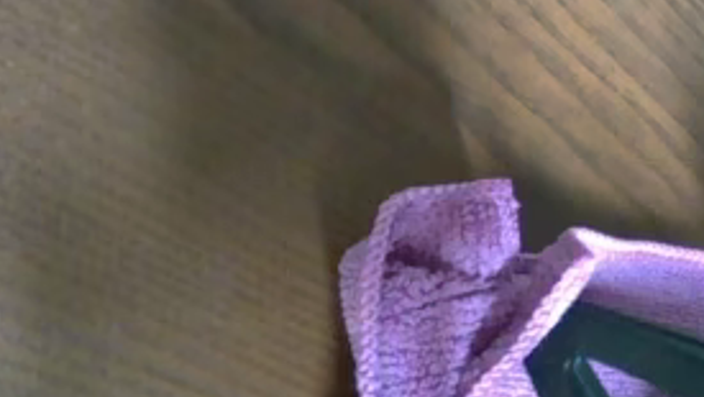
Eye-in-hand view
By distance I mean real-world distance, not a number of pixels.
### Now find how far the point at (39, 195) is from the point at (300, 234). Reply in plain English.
It's about 5.8 cm.

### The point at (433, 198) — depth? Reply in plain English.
The depth is 18.0 cm.

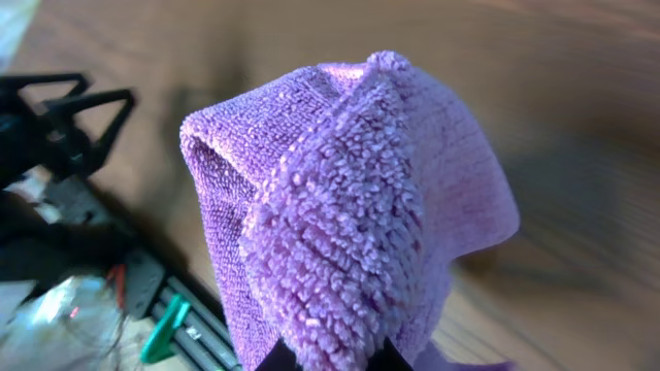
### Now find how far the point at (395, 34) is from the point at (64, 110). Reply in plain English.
It's about 30.1 cm.

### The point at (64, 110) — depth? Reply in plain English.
The depth is 26.8 cm.

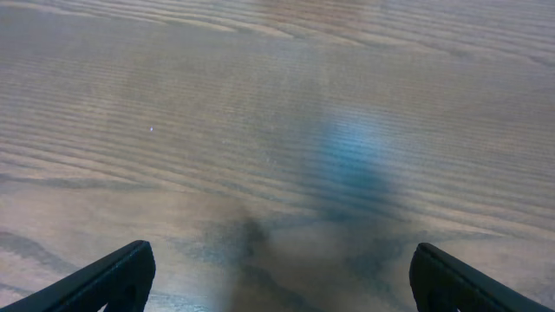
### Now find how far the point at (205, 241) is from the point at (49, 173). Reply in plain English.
It's about 13.6 cm.

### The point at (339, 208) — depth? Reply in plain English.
The depth is 20.5 cm.

